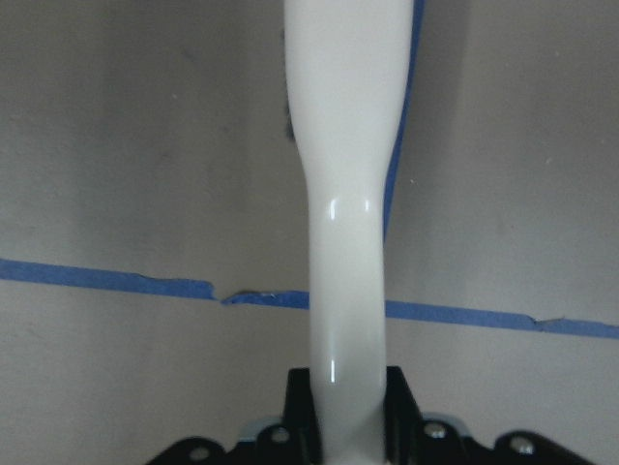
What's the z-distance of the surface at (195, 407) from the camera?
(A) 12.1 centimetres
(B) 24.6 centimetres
B

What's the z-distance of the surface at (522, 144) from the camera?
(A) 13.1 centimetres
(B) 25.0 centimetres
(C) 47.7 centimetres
B

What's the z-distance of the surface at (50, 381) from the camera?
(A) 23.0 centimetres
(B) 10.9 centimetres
A

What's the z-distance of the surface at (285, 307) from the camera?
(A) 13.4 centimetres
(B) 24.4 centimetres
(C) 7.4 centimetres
B

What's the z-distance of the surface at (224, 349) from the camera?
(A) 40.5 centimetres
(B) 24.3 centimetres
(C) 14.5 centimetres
B

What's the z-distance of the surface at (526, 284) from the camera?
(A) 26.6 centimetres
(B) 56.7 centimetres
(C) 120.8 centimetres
A

